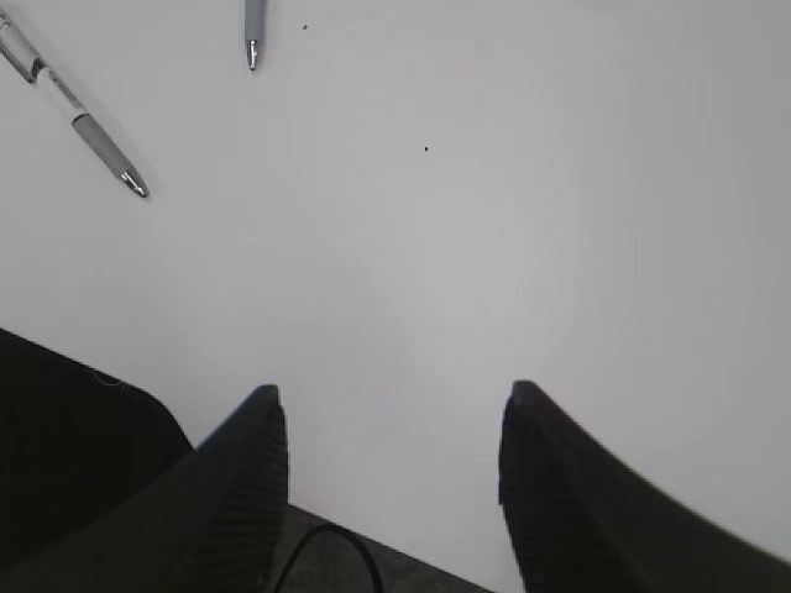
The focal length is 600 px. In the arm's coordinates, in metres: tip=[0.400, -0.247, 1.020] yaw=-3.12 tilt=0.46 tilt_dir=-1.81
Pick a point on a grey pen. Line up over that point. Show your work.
Grey pen: at (17, 50)
Where the gripper would land: (334, 323)
Offset right in the picture: about -0.177 m
Offset up in the picture: about 0.157 m
Picture right, in the arm's axes = (cos(yaw), sin(yaw)) = (cos(-3.12), sin(-3.12)) = (-1.000, -0.022)
Picture up, in the arm's axes = (-sin(yaw), cos(yaw)) = (0.022, -1.000)
Move = offset right * picture right + offset up * picture up = -0.177 * (-1.000, -0.022) + 0.157 * (0.022, -1.000) = (0.180, -0.153) m
Goal = tip + move = (0.400, -0.247) + (0.180, -0.153) = (0.580, -0.400) m
Length of the move = sqrt(0.180^2 + (-0.153)^2) = 0.236 m
Lined up already (within 0.02 m)? 0.236 >= 0.02, so no
